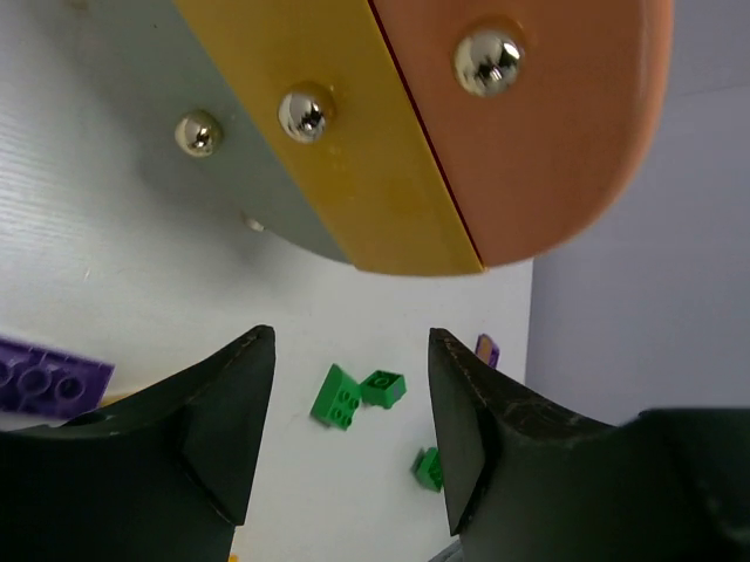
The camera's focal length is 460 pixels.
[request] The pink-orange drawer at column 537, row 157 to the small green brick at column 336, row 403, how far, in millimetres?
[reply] 276 mm
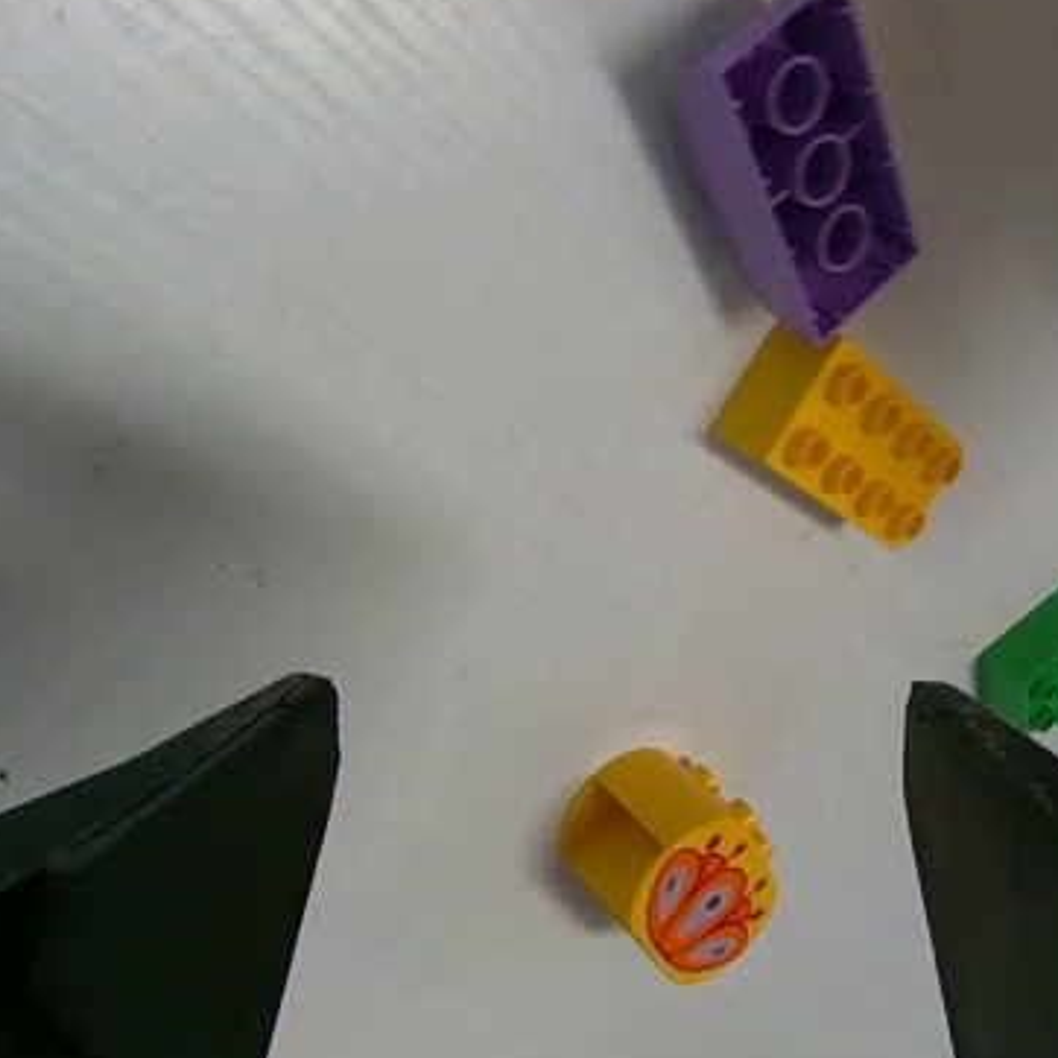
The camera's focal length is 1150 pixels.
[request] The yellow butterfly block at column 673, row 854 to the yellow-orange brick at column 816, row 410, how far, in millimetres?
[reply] 108 mm
